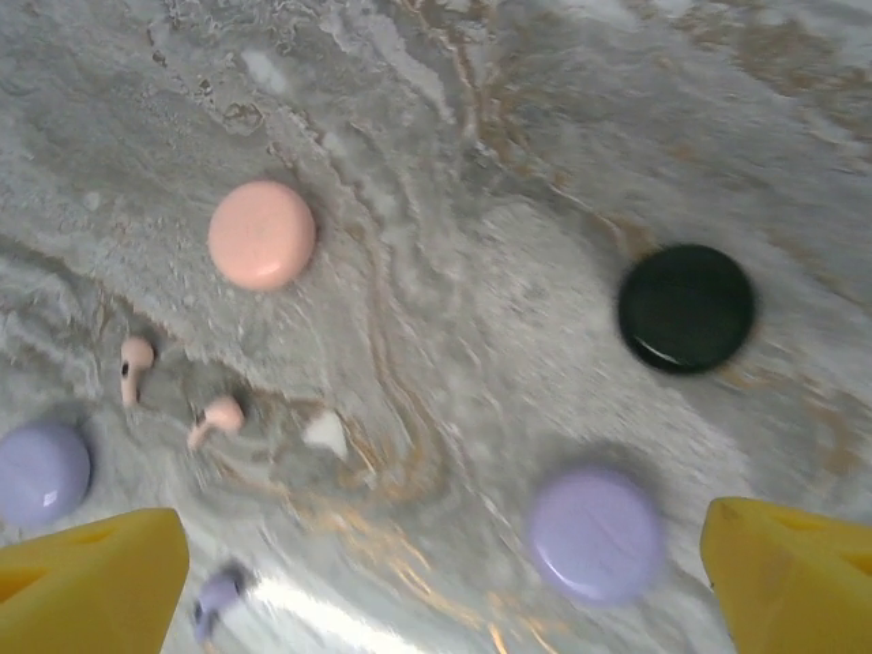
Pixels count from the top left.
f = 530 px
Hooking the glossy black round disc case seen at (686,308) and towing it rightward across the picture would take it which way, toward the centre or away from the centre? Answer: away from the centre
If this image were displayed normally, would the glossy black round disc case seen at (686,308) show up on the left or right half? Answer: right
